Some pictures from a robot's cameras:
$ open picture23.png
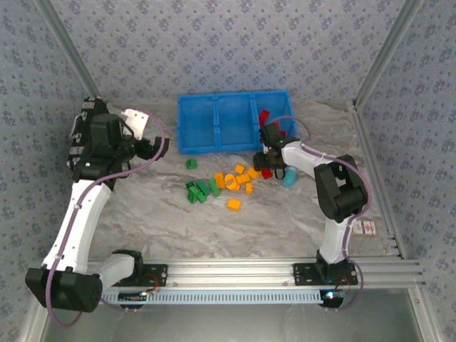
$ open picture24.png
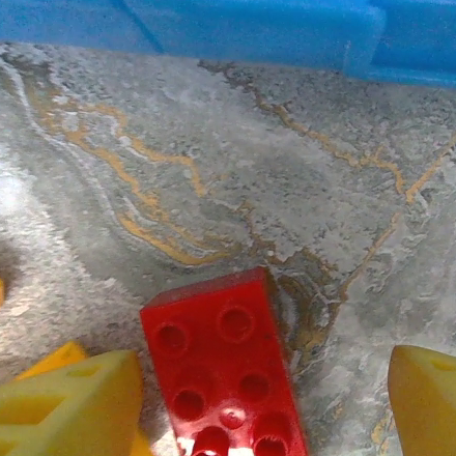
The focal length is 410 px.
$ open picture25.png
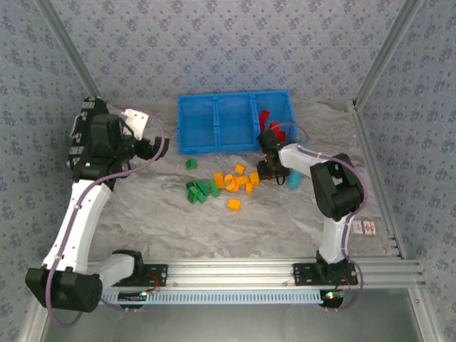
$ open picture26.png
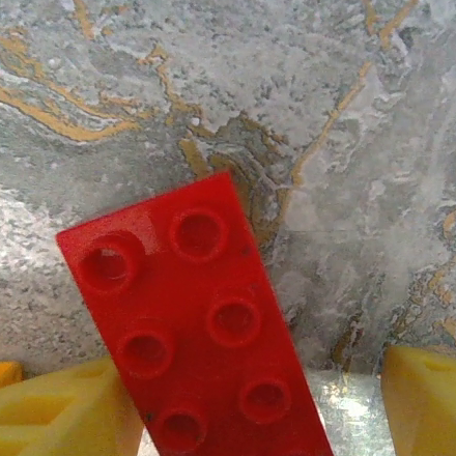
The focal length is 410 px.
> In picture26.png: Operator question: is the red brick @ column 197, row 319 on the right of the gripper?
No
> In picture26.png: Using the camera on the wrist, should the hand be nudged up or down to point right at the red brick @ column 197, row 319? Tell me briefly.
Should be up.
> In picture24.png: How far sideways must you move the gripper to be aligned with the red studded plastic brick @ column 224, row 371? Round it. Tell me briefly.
0.01m to the left to line up with the red studded plastic brick @ column 224, row 371.
